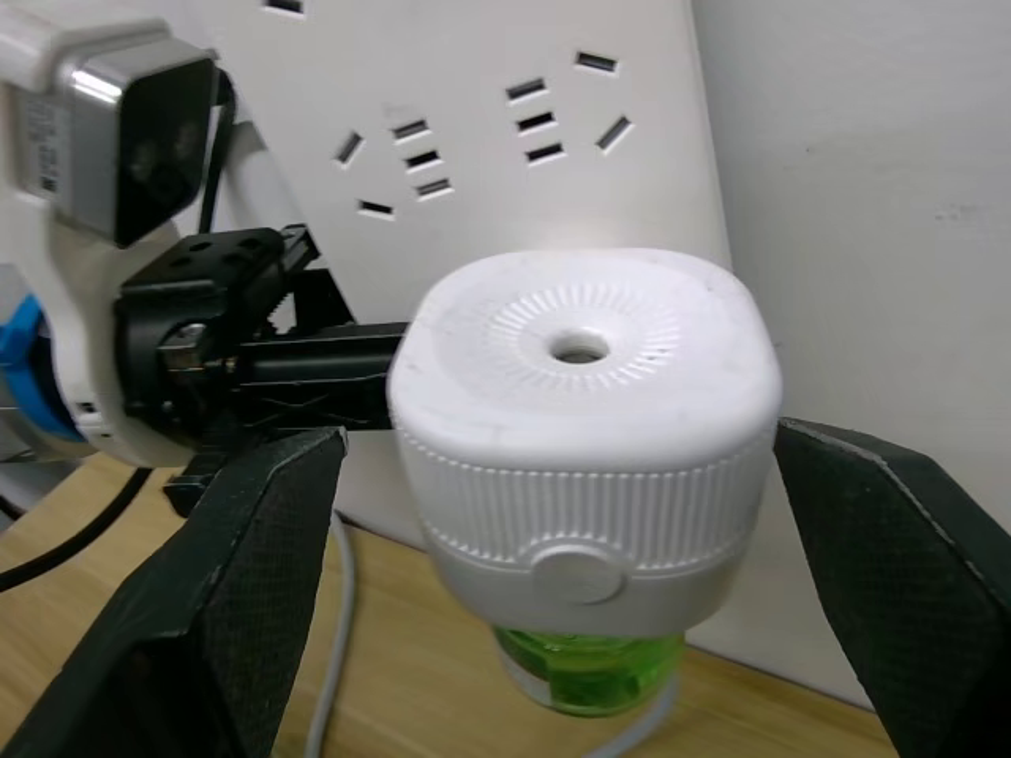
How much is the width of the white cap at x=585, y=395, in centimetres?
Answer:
Just about 5.0 centimetres.
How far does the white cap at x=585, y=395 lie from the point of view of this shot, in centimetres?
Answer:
I'd say 8.2 centimetres.
